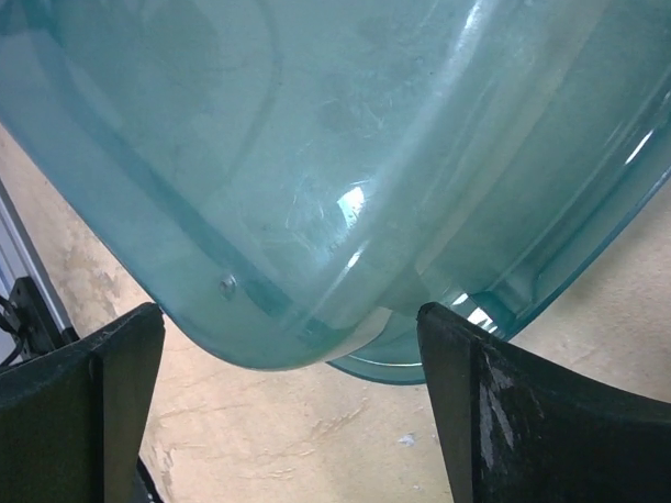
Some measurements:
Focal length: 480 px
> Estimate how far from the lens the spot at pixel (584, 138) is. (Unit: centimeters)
Around 15.7 centimeters.
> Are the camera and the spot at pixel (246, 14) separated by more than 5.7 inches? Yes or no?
yes
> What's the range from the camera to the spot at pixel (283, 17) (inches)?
It's about 8.3 inches away.
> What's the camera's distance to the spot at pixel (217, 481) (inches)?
11.6 inches.
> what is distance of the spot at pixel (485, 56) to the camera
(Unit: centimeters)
The camera is 16.9 centimeters from the spot at pixel (485, 56).
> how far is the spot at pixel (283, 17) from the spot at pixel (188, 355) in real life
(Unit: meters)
approx 0.199 meters
